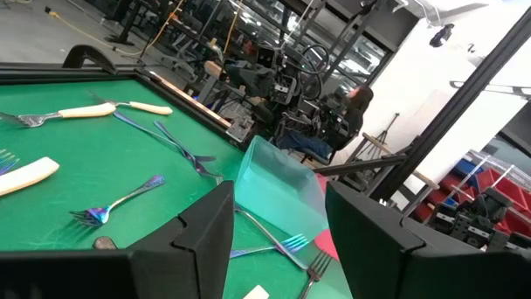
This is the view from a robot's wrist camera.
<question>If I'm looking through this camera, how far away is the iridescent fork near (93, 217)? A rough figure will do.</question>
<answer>Roughly 285 mm from the viewpoint.</answer>
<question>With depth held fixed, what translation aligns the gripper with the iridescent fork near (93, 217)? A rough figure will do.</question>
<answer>174 mm left and 111 mm down.</answer>
